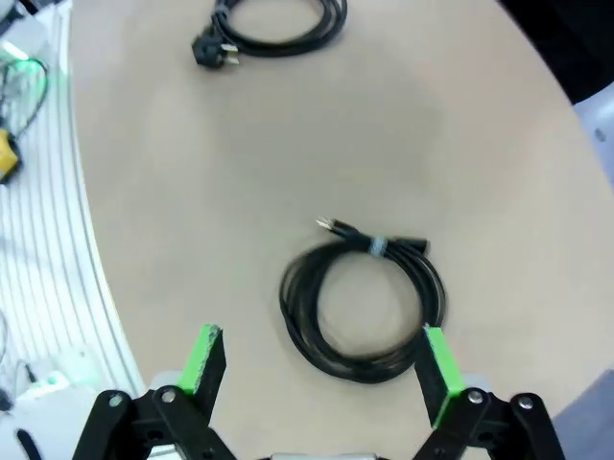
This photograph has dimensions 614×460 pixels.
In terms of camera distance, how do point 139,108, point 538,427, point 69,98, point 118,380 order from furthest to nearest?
1. point 69,98
2. point 118,380
3. point 139,108
4. point 538,427

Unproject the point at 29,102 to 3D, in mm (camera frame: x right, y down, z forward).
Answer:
(-588, -286, 516)

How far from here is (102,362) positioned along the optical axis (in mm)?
435

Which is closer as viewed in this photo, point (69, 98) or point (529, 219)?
point (529, 219)

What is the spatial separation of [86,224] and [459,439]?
1.842ft

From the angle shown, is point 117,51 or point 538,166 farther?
point 117,51

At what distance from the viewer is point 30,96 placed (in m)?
0.518

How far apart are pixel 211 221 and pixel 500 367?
321 mm

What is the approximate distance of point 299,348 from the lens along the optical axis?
0.285m

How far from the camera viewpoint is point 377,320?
30.4cm

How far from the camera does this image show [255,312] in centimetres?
30.6

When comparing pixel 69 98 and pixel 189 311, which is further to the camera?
pixel 69 98

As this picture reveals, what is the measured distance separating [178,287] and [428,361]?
25.6 centimetres

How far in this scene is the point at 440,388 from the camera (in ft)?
0.324

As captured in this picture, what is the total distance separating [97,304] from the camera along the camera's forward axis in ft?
1.476

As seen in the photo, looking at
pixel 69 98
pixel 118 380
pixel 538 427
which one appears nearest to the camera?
pixel 538 427

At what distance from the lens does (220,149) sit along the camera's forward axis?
13.06 inches

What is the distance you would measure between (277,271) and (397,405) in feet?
0.557

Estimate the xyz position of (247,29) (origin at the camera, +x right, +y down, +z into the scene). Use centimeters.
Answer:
(-7.3, -24.9, 35.8)

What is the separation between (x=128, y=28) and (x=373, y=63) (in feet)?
1.093

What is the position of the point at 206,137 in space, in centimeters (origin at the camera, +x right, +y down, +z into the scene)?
(-10.4, -10.2, 33.4)

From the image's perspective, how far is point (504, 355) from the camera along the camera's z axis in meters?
0.296

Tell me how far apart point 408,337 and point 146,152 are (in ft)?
1.053
